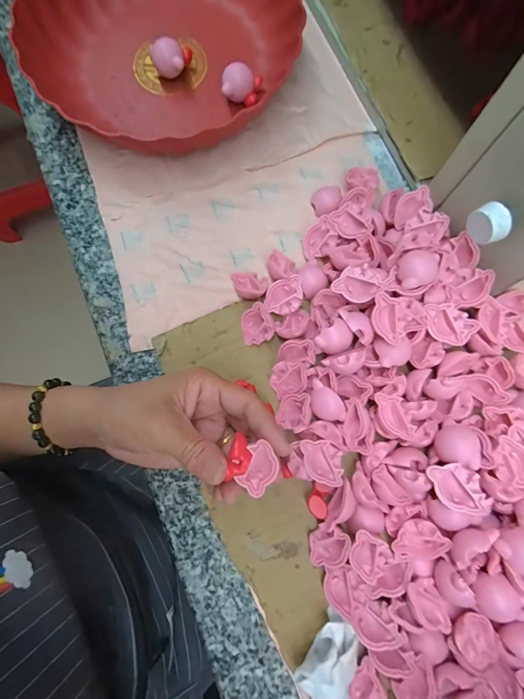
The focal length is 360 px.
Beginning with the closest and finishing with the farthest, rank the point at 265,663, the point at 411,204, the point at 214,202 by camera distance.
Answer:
the point at 265,663
the point at 411,204
the point at 214,202

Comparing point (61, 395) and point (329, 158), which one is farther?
point (329, 158)

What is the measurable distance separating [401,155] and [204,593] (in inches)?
15.69

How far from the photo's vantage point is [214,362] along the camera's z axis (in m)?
0.30

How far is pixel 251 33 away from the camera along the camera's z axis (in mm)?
364

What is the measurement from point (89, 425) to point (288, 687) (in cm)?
23.3

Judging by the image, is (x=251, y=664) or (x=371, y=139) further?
(x=371, y=139)

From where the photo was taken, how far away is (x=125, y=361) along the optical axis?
0.30 metres

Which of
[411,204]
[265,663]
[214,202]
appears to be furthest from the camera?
[214,202]

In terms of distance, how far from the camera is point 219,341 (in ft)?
0.99

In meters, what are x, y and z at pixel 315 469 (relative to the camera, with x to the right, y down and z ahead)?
(0.039, 0.087, 0.264)

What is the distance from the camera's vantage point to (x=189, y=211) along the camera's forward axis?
0.33 meters

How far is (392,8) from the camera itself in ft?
1.20

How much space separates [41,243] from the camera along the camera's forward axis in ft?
3.97

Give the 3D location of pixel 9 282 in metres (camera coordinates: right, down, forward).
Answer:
(-0.958, -0.253, 1.371)

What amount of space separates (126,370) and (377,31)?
40.8cm

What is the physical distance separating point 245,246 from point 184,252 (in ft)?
0.18

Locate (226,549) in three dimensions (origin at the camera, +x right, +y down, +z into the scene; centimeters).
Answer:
(-2.7, 15.1, 27.4)

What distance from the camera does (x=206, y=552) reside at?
27.4cm

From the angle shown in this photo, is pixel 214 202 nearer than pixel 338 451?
No

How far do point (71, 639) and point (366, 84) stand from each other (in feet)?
1.64

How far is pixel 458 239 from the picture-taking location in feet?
0.92

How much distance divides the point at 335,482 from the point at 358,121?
1.119 ft
